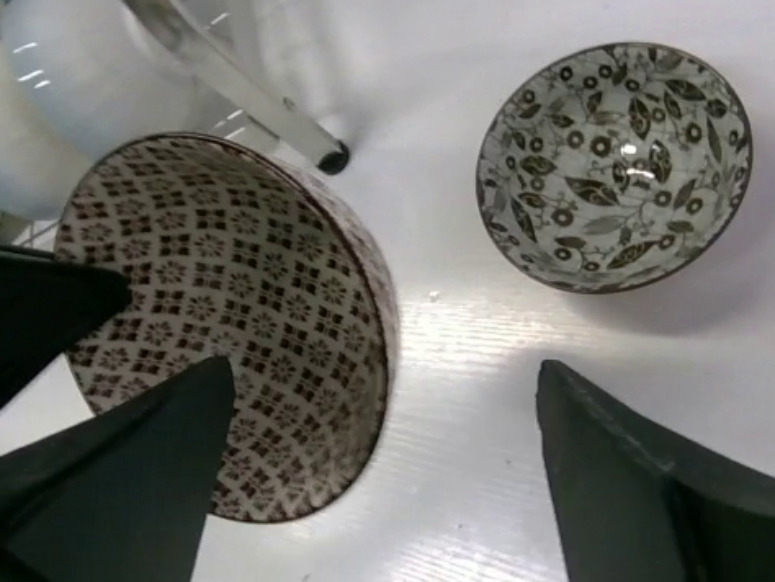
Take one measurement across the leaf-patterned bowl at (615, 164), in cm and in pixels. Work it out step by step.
Actual span ~ 11.6 cm
Edge pixels: (476, 168), (751, 168)
Apparent span = 751 - 476 = 275 px
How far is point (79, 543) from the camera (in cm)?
8.3
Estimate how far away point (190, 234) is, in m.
0.208
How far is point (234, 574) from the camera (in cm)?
38.7
